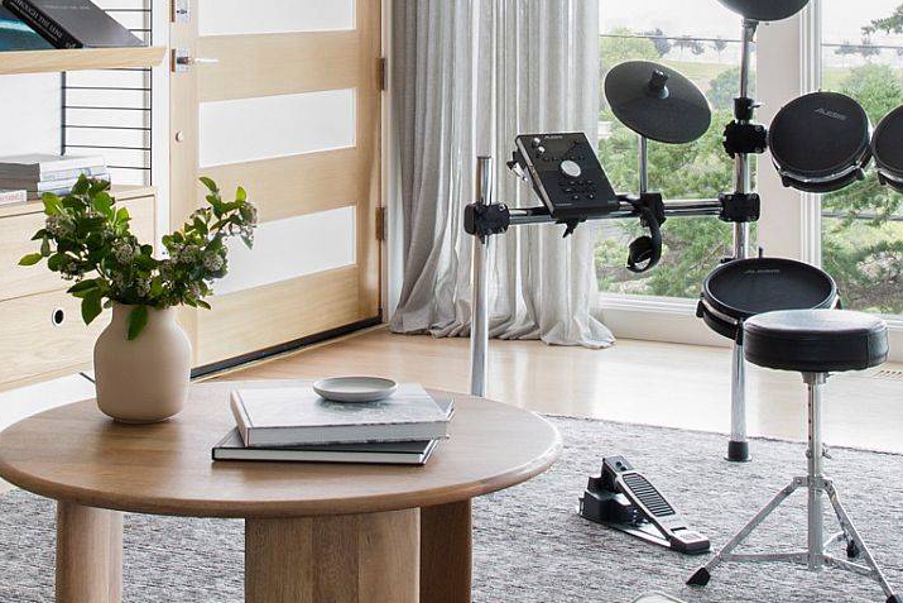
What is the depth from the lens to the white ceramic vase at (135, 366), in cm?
297.1
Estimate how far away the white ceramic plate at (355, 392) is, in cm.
292.2
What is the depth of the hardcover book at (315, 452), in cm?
273.0
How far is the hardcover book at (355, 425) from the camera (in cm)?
277.9
